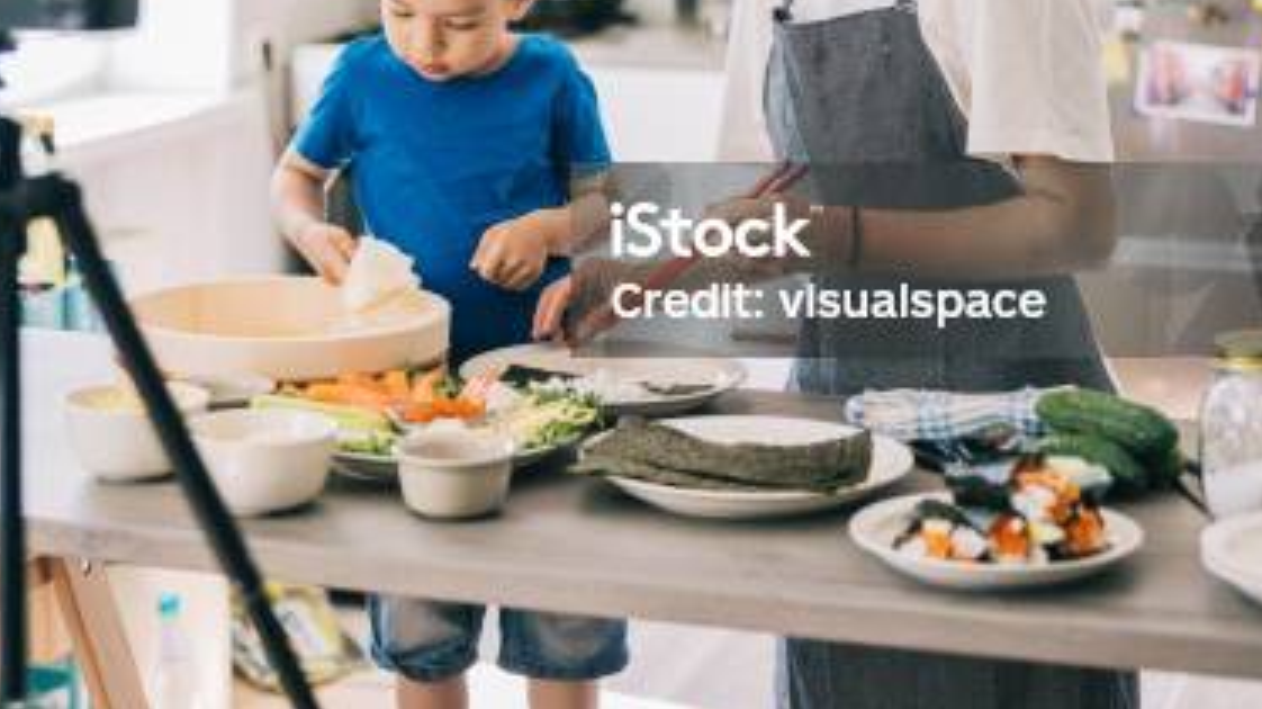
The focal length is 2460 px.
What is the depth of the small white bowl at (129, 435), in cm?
207.8
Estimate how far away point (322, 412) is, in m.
2.144
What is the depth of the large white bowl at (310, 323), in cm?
238.9
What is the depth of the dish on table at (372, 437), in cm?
211.9
